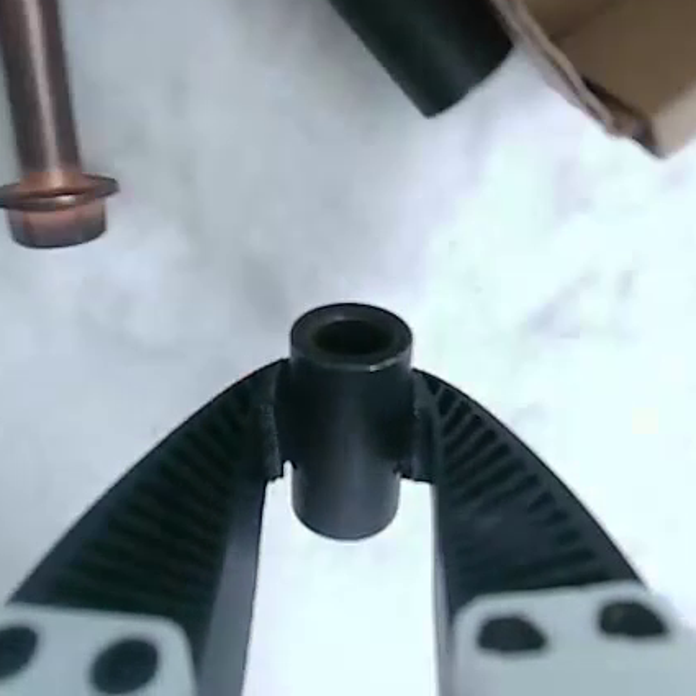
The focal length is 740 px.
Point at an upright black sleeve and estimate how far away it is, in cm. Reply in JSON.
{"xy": [349, 420], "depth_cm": 11.9}
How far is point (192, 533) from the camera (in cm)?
9.4
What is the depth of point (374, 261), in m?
0.15
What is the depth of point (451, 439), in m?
0.11
